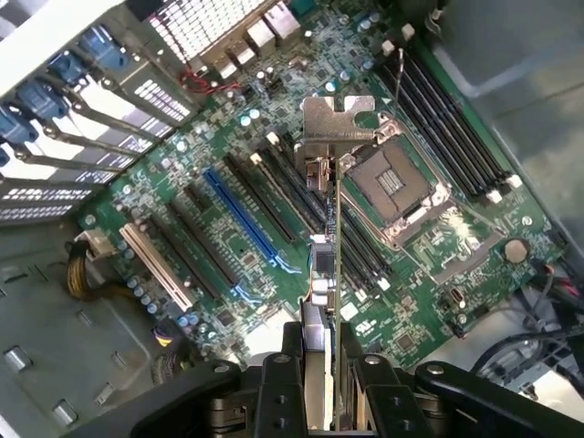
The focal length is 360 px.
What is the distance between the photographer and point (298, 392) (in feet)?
0.287

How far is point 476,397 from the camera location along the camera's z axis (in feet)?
0.286

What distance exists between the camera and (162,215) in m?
0.304

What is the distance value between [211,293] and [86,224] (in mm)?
123

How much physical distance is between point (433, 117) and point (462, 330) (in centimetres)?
17.7

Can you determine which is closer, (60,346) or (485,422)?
(485,422)

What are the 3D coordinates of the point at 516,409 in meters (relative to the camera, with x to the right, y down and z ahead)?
(0.052, 0.043, 0.081)

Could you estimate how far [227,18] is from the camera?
0.242 m

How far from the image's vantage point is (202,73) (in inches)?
10.62

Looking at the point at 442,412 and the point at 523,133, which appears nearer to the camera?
the point at 442,412

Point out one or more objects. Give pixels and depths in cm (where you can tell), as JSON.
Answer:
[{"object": "processor socket", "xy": [395, 182], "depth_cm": 30.0}, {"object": "gpu", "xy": [336, 273]}]

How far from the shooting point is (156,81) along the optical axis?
0.689ft

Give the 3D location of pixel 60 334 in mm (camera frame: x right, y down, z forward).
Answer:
(-145, 70, 223)

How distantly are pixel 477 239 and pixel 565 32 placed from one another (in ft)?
0.537

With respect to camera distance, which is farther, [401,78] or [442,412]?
[401,78]

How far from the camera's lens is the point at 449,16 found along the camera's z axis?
0.256m

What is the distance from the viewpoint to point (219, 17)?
23.4cm

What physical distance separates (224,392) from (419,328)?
9.99 inches
